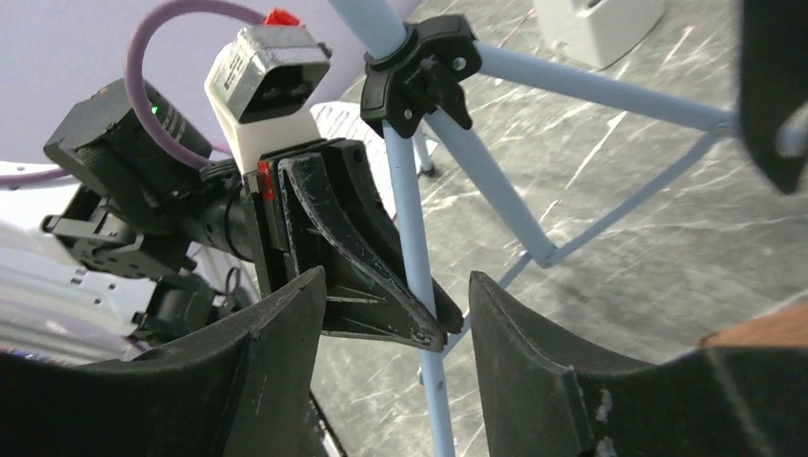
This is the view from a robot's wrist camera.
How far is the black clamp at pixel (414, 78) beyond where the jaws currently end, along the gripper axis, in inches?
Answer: Still 3 in.
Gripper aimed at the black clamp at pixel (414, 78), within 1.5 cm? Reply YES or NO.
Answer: NO
